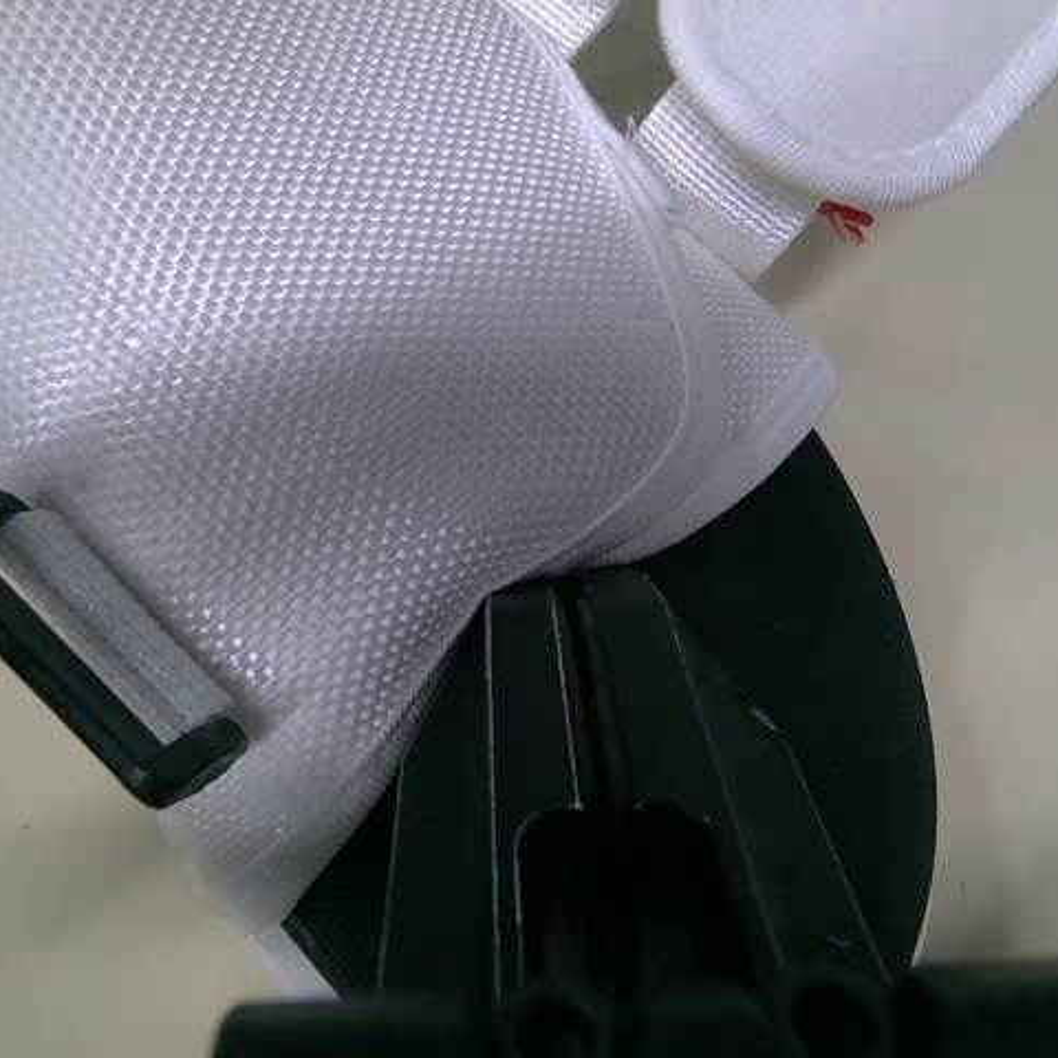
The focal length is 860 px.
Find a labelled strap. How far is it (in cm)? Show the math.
Location: (743, 214)
Endpoints: (641, 122), (788, 245)
Size in the image = √((788 − 641)² + (245 − 122)²) = 192 px
Real size ≈ 2.5 cm
Depth = focal length × real size / size in the image = 860 × 2.5 / 192 = 11.2 cm
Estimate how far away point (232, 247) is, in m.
0.075
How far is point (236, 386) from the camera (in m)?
0.073
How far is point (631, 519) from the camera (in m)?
0.088
